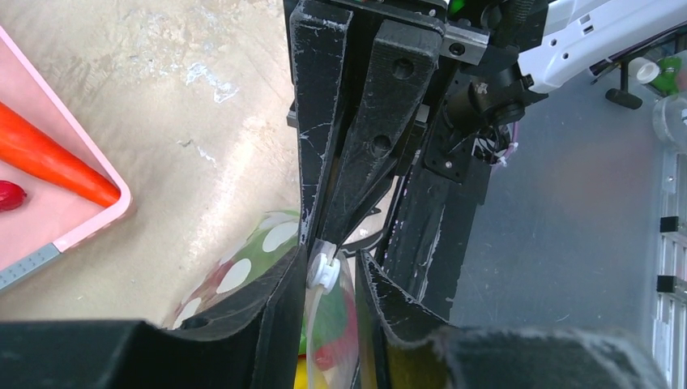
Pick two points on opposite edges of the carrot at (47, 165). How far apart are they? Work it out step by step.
True size ≈ 3.3 cm
Edge pixels: (39, 177), (62, 146)
Size in the image = sqrt((62 - 39)^2 + (177 - 146)^2) = 39 px
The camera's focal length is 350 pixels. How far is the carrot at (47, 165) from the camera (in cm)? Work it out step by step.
Depth = focal length * true size / size in the image = 350 * 3.3 / 39 = 29.6 cm
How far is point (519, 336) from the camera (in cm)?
3.2
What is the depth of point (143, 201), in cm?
36.5
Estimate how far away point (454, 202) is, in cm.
49.2
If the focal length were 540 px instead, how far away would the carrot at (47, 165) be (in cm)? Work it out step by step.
Depth = focal length * true size / size in the image = 540 * 3.3 / 39 = 45.7 cm
